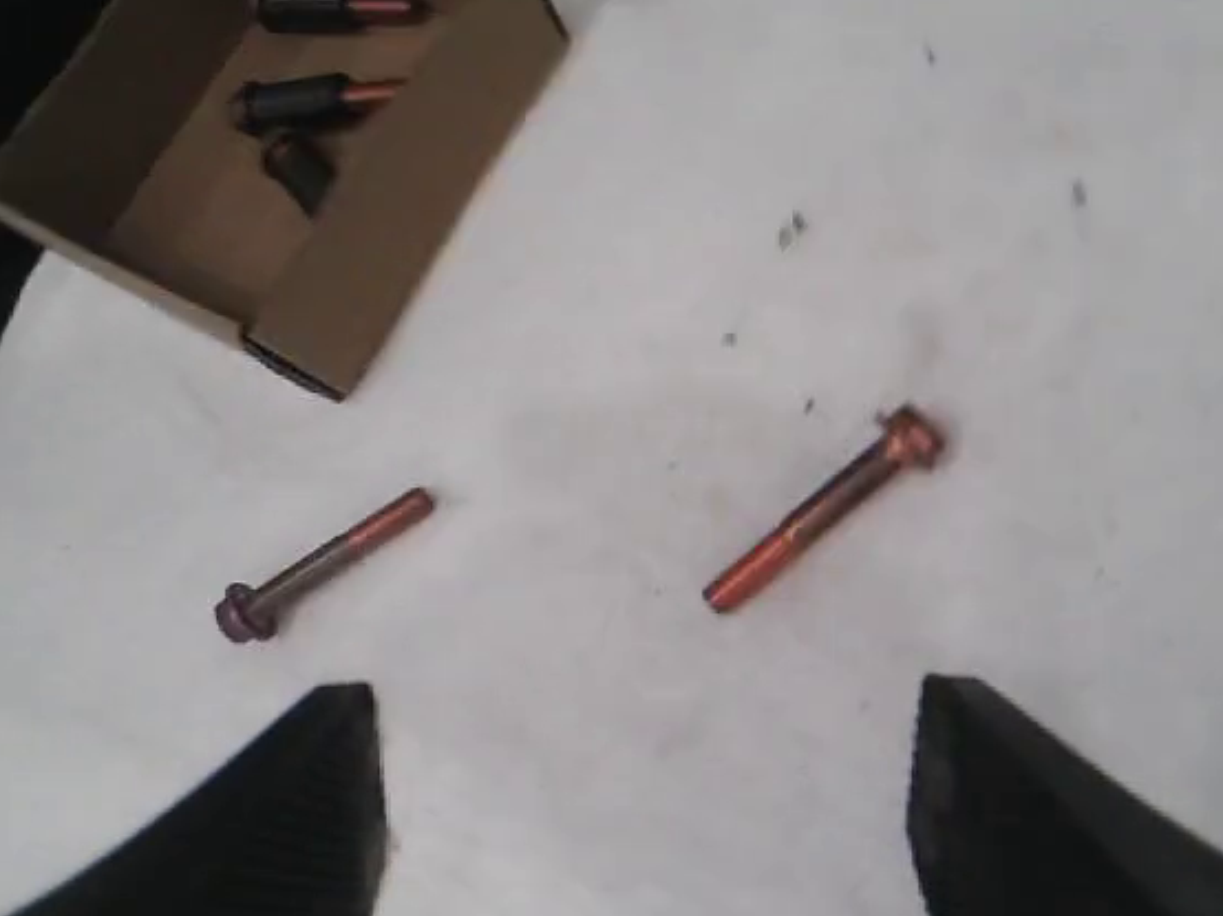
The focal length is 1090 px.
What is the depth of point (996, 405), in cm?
28.2
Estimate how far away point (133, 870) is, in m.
0.080
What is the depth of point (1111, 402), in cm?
27.3
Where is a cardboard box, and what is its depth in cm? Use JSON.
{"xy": [129, 173], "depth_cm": 41.5}
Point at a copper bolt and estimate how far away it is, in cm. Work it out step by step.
Pixel: (912, 442)
Edge pixels: (724, 572), (930, 423)
Size in pixels = sqrt((930 - 724)^2 + (572 - 423)^2) = 254 px
Physical size: about 6.5 cm
Depth = focal length * physical size / size in pixels = 1090 * 6.5 / 254 = 27.9 cm
